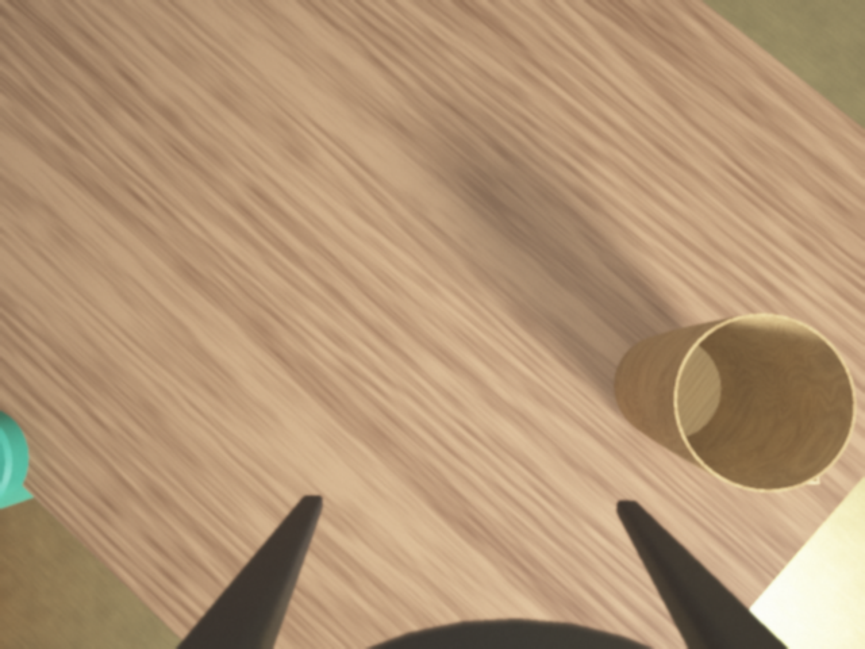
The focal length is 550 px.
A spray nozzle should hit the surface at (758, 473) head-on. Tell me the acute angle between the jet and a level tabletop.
2°

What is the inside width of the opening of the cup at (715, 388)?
9cm

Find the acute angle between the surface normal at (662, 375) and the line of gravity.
89°

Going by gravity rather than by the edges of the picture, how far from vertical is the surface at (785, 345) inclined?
2°

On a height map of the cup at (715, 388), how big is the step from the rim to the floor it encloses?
13cm

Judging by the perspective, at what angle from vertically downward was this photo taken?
4°

